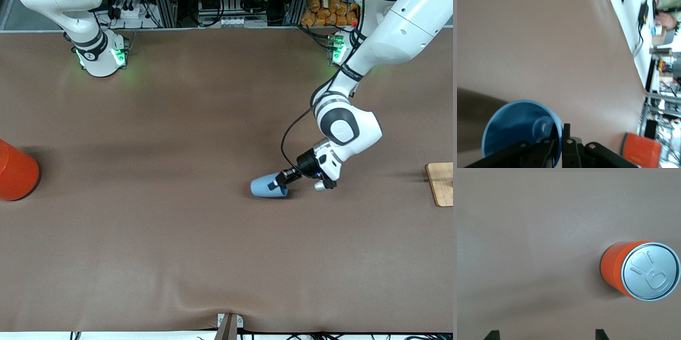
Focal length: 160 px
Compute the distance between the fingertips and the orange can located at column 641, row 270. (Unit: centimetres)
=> 37.9
